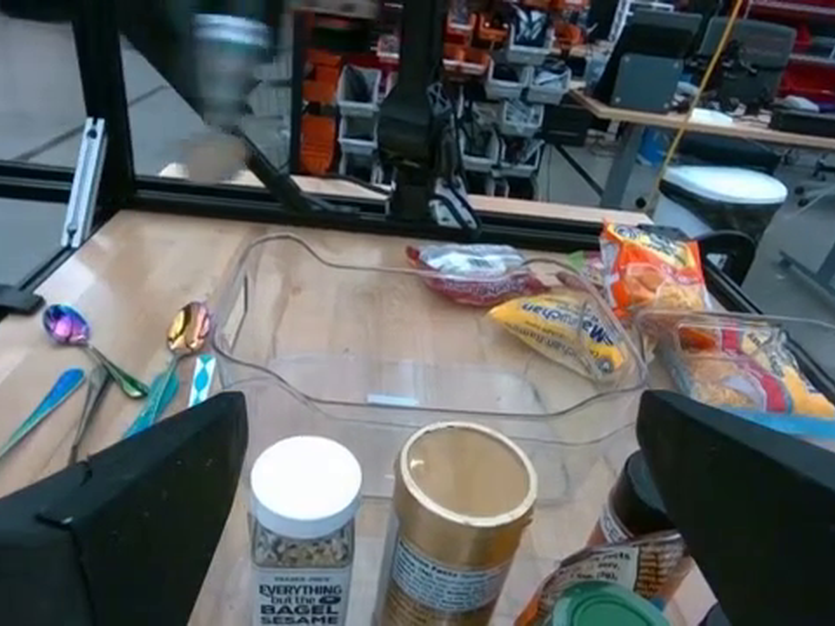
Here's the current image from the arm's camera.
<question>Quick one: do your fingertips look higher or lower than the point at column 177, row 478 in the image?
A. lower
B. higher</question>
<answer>B</answer>
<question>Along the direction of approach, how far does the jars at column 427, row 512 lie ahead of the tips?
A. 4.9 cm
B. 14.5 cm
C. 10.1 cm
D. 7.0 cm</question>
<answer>D</answer>
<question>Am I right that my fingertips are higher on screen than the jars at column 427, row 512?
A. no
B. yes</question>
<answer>B</answer>
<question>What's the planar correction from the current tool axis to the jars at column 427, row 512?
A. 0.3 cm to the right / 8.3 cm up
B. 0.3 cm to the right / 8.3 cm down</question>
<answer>B</answer>
